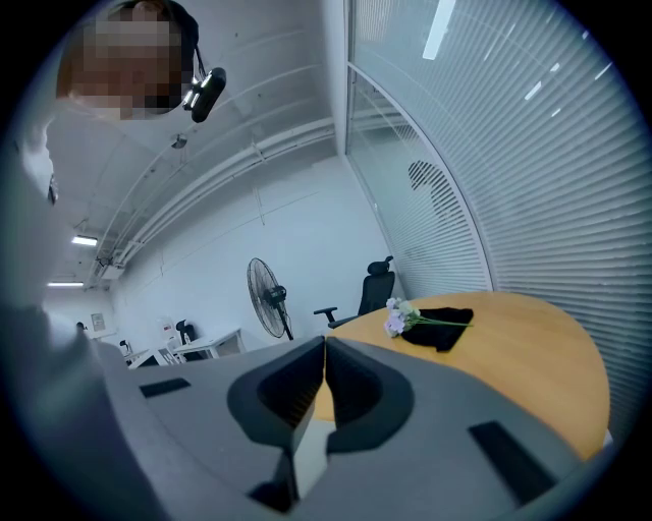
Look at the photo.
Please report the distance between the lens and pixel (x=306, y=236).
about 1.944 metres

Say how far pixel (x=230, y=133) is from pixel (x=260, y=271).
about 2.125 metres

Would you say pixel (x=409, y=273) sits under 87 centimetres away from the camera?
no

